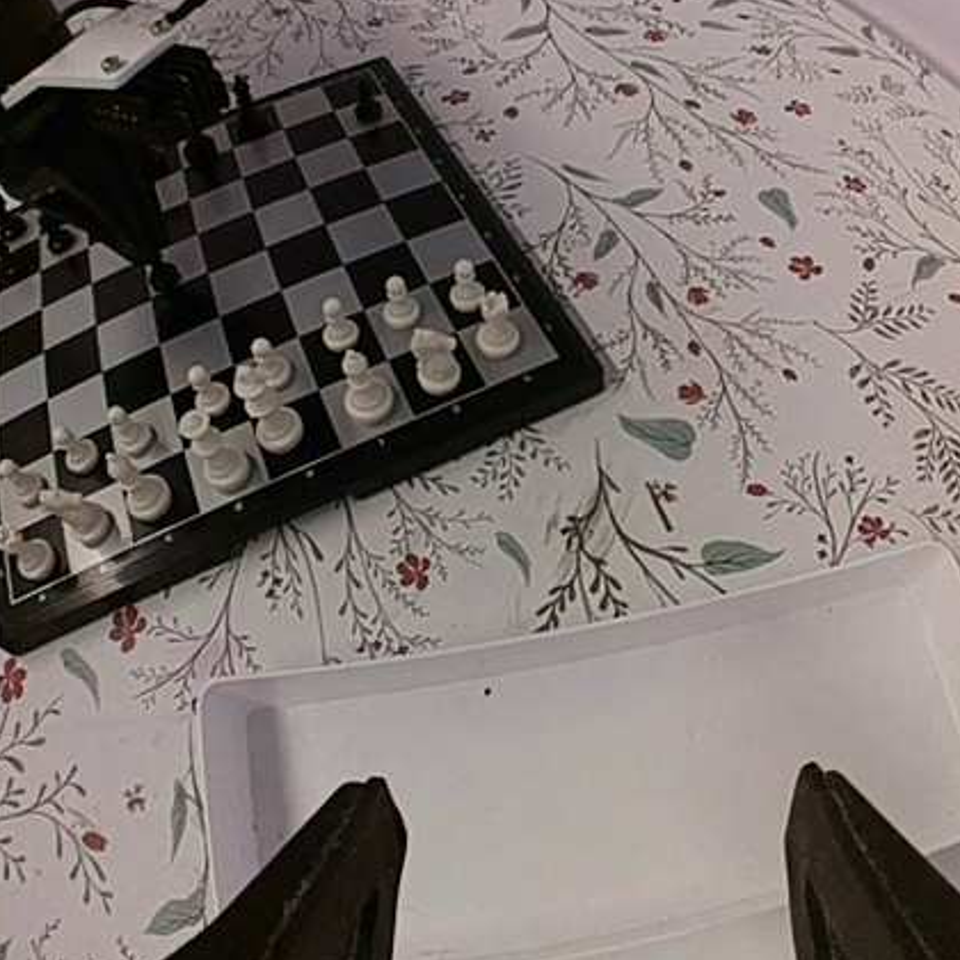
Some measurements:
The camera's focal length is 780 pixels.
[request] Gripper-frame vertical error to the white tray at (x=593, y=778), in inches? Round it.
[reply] down by 5 inches
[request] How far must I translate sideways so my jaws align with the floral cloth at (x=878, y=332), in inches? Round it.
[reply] right by 6 inches
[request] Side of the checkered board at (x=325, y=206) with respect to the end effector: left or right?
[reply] left
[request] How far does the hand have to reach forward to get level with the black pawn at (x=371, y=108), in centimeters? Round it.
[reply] ~39 centimeters
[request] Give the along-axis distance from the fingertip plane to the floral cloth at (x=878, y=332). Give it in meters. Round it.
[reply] ~0.27 meters
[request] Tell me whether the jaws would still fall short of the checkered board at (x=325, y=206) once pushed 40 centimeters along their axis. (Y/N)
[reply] N
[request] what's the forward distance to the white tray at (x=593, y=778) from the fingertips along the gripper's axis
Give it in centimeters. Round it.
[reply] ~11 centimeters
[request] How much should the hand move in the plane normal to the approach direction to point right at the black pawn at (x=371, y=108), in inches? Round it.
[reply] left by 5 inches and up by 3 inches
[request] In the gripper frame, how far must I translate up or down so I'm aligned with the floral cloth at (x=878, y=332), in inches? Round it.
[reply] down by 1 inch
